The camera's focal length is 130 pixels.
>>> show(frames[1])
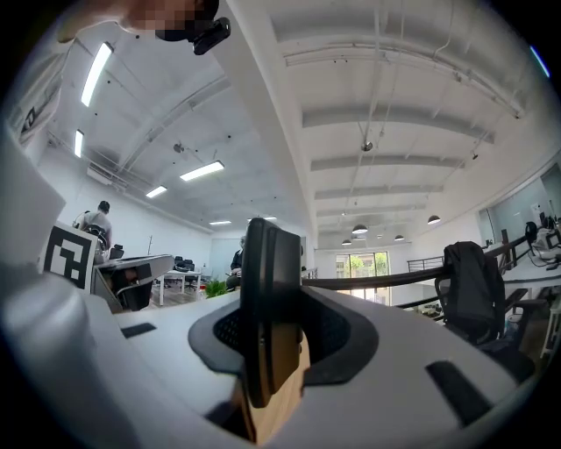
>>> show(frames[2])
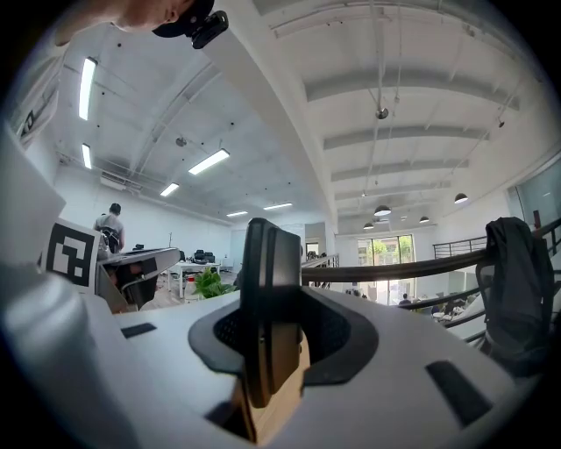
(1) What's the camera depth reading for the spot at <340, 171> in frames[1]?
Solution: 3.73 meters
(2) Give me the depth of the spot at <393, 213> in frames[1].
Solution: 5.52 meters
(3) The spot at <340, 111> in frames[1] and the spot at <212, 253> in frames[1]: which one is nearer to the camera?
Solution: The spot at <340, 111> in frames[1]
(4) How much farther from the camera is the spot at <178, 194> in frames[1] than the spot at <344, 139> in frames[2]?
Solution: 2.04 meters
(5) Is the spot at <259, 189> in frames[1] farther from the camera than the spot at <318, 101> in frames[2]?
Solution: Yes
